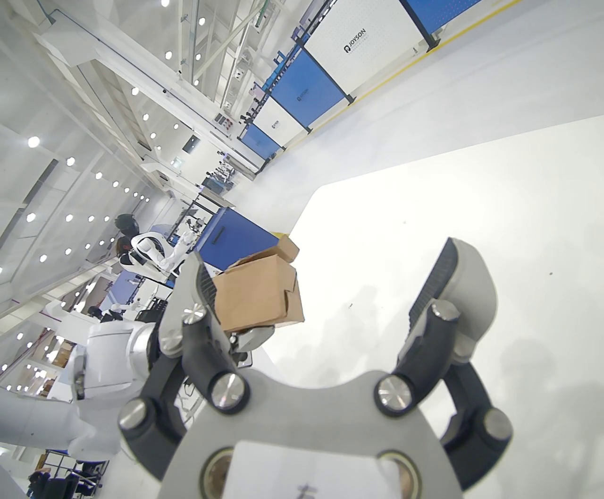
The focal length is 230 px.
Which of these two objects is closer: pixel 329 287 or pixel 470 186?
pixel 470 186

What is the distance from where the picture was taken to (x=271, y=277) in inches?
10.41

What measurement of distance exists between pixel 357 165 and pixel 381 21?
1.905m

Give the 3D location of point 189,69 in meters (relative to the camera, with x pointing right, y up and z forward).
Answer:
(-2.804, 4.035, 5.067)

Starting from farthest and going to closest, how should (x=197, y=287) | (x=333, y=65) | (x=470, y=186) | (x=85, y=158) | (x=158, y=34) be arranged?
(x=85, y=158)
(x=158, y=34)
(x=333, y=65)
(x=470, y=186)
(x=197, y=287)

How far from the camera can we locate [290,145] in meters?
5.574

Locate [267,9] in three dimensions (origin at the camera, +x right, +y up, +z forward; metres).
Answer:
(-0.778, 4.363, 4.022)

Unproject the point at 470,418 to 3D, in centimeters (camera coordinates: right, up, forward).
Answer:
(4.9, -5.3, 6.5)

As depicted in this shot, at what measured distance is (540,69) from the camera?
1219mm

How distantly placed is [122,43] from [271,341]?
562.0 centimetres

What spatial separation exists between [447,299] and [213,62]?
7.133 metres

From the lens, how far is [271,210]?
3.868m

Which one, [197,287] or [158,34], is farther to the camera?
[158,34]

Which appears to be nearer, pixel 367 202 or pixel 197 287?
pixel 197 287

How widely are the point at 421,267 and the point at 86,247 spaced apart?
311.66 inches

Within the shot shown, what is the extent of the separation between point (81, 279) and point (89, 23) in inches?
210.81

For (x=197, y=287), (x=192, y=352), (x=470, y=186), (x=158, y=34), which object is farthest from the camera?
(x=158, y=34)

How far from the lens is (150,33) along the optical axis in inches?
162.14

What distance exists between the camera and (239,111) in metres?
5.743

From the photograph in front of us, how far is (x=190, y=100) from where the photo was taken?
460.4cm

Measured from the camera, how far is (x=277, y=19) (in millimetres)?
3952

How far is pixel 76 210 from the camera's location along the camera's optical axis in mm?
5128

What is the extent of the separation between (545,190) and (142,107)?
7344 mm
